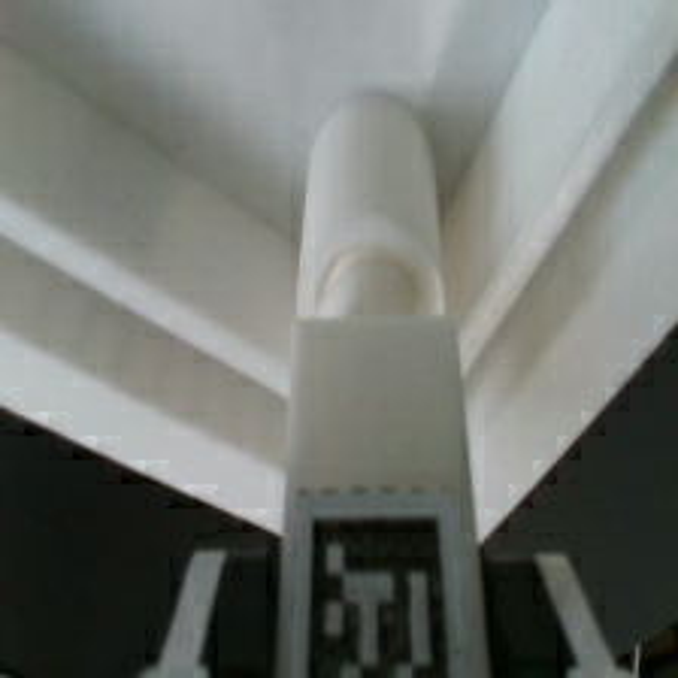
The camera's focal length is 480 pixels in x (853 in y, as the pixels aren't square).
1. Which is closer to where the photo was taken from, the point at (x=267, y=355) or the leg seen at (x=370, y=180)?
That would be the leg seen at (x=370, y=180).
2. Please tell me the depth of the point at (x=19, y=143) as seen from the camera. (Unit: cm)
Looks like 11.0 cm.
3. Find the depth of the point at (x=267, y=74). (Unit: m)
It's about 0.113 m away.
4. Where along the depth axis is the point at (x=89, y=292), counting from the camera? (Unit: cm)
About 11.9 cm from the camera.
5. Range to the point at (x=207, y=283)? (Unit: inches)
Somewhere near 4.8 in.
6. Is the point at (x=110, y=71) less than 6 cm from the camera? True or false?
false
